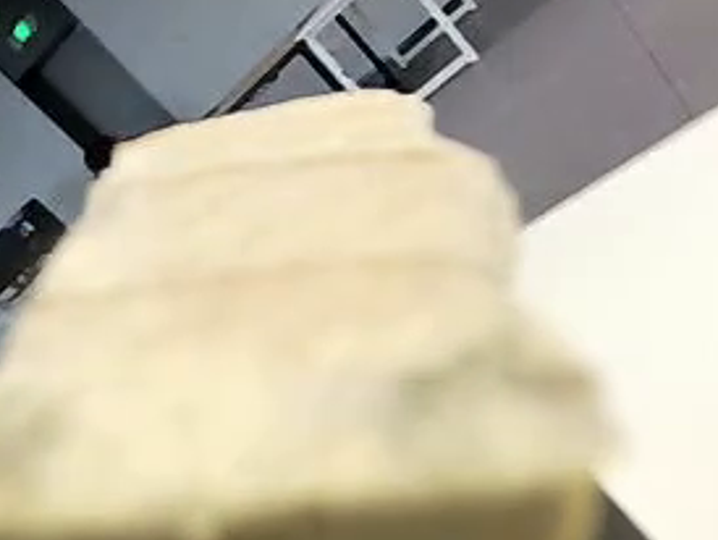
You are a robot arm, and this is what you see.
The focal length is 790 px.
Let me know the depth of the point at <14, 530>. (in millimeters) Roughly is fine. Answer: 48
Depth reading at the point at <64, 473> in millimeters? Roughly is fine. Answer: 49
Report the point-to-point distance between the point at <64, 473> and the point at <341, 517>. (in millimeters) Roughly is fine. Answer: 18
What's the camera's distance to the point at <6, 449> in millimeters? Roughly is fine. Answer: 52
